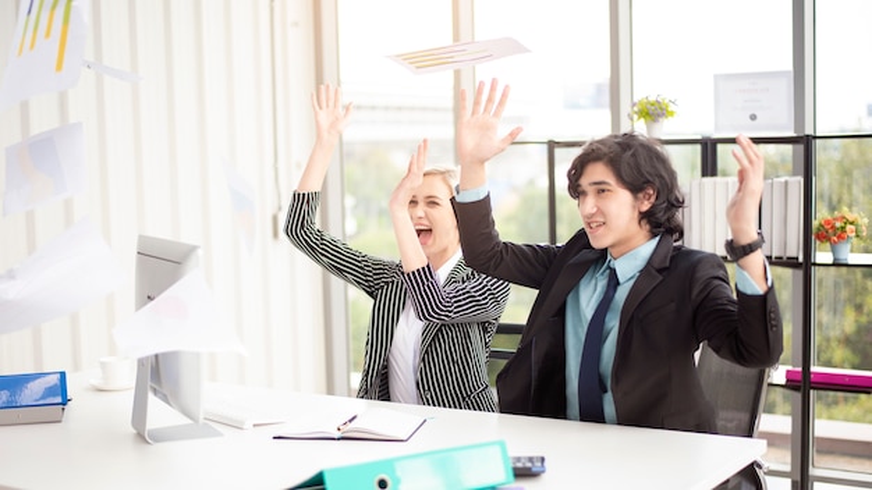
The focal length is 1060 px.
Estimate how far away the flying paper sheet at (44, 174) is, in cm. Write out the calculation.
Edges: (81, 123), (5, 215)
Physical span ≈ 20.4 cm
Span in pixels = √((81 - 5)² + (215 - 123)²) = 119 px
Distance from the camera = focal length · physical span / span in pixels = 1060 · 20.4 / 119 = 181.7 cm
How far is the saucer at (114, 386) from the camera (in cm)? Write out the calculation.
Edges: (89, 385), (134, 385)
Physical span ≈ 12.4 cm
Span in pixels = 134 - 89 = 45 px
Distance from the camera = focal length · physical span / span in pixels = 1060 · 12.4 / 45 = 292.1 cm
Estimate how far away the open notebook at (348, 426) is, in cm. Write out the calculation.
Edges: (281, 426), (422, 425)
Physical span ≈ 32.4 cm
Span in pixels = √((422 - 281)² + (426 - 425)²) = 141 px
Distance from the camera = focal length · physical span / span in pixels = 1060 · 32.4 / 141 = 243.6 cm
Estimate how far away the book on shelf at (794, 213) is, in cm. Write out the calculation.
Edges: (794, 176), (793, 258)
Physical span ≈ 26.7 cm
Span in pixels = √((794 - 793)² + (258 - 176)²) = 82 px
Distance from the camera = focal length · physical span / span in pixels = 1060 · 26.7 / 82 = 345.1 cm
